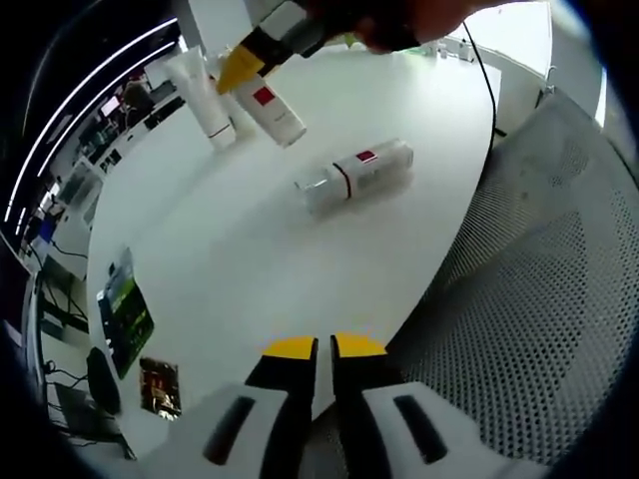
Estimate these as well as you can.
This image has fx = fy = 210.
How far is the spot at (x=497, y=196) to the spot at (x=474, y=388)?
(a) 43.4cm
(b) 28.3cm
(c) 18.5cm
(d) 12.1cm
c
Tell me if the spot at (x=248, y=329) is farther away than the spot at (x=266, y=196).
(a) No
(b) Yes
a
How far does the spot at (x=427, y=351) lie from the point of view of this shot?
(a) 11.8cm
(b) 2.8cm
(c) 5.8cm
a
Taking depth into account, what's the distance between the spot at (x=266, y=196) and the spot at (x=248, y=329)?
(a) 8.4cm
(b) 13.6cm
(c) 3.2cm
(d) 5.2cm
b
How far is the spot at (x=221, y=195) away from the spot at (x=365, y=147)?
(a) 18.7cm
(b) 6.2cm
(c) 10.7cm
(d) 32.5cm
a
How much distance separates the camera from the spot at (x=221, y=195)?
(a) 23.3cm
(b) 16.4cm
a
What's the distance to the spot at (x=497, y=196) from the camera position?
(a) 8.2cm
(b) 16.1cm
b
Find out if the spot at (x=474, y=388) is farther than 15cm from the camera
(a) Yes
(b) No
b
